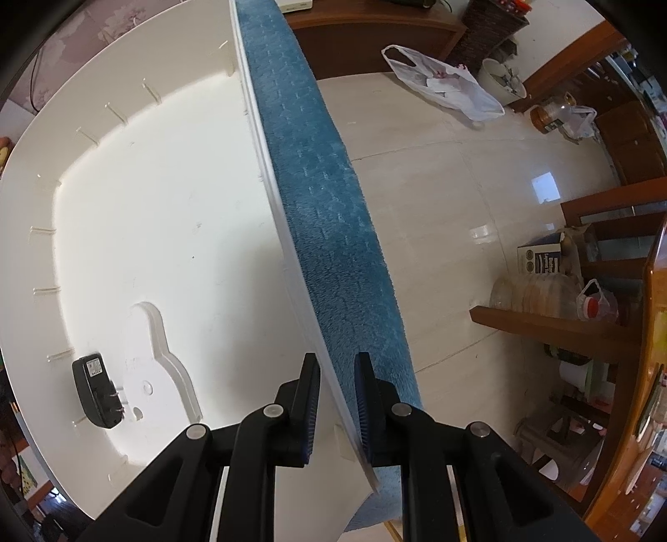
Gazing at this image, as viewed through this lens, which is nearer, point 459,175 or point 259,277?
point 259,277

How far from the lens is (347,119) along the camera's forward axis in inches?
31.32

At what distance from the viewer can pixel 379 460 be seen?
6.4 centimetres

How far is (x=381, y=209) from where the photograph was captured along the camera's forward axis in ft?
2.705

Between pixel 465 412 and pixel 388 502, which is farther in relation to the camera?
pixel 465 412

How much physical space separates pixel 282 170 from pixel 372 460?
0.160 m

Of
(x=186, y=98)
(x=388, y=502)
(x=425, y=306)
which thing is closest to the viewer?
(x=186, y=98)

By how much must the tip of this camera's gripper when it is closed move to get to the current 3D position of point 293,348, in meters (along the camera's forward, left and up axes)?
(0.019, 0.028, 0.005)

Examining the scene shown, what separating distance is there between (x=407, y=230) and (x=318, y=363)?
802 millimetres

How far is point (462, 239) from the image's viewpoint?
0.863 metres

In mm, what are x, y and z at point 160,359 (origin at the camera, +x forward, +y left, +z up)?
(132, 113, -41)

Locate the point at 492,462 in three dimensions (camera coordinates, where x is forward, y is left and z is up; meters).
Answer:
(0.048, -0.042, -0.045)

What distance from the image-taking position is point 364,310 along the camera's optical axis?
6.08 inches

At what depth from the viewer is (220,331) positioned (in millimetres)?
145

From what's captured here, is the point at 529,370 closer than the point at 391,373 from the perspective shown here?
No

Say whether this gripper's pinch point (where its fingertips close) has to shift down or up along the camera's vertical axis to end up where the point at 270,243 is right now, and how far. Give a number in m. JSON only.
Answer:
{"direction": "up", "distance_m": 0.066}

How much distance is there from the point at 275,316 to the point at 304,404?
7.4 cm

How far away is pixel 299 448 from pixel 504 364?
1.142 m

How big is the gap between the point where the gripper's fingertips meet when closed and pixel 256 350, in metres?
0.054

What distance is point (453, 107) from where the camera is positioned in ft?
2.629

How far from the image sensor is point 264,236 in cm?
14.4

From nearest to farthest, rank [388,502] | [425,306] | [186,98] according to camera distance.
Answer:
[186,98], [388,502], [425,306]

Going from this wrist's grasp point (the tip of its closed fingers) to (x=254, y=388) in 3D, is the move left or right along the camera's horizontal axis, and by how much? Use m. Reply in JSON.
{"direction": "left", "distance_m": 0.054}

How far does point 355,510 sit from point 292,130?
0.969 ft

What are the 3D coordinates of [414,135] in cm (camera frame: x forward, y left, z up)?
(82.6, -29.8, 61.7)

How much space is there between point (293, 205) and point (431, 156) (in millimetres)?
921

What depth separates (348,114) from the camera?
79.5 cm
